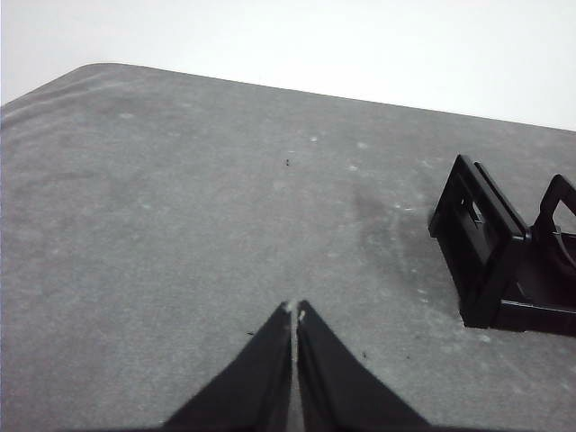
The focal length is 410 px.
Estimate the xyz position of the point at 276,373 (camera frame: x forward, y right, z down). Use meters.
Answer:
(0.087, -0.004, 0.033)

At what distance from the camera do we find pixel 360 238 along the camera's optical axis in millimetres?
361

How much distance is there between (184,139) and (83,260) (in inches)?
8.87

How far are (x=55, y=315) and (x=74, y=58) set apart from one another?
59.9 centimetres

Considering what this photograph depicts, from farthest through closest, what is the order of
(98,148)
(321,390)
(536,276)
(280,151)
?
1. (280,151)
2. (98,148)
3. (536,276)
4. (321,390)

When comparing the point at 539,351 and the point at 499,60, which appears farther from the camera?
the point at 499,60

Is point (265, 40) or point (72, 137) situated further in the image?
point (265, 40)

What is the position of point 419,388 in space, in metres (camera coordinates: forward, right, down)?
(0.241, 0.073, 0.101)

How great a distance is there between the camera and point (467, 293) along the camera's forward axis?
29.9 cm

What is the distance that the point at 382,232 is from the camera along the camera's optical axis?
37.2 cm

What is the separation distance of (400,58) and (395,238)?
16.32 inches

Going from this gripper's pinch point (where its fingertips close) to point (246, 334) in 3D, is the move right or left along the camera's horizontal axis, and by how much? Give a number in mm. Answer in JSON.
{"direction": "left", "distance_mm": 32}

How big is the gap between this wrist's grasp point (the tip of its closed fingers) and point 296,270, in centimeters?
19.1

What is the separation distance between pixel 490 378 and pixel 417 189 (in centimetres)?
23.7

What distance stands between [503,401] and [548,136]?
569 mm

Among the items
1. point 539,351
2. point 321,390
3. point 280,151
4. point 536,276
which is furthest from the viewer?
point 280,151

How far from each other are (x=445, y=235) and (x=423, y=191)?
3.99 inches

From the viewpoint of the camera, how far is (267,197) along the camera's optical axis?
397 millimetres

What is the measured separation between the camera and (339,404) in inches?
2.84

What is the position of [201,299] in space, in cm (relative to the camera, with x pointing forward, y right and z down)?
(27.6, -6.3, 5.6)

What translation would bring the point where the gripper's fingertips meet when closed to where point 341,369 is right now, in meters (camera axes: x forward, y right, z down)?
(-0.040, 0.008, 0.001)

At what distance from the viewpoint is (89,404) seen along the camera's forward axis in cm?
20.8

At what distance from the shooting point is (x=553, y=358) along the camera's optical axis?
27.4cm

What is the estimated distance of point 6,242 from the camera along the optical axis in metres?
0.30

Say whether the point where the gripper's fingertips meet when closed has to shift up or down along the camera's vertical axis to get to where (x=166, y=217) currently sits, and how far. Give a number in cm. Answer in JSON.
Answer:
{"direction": "up", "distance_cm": 2.9}

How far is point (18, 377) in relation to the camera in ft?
0.70

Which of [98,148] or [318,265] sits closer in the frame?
[318,265]
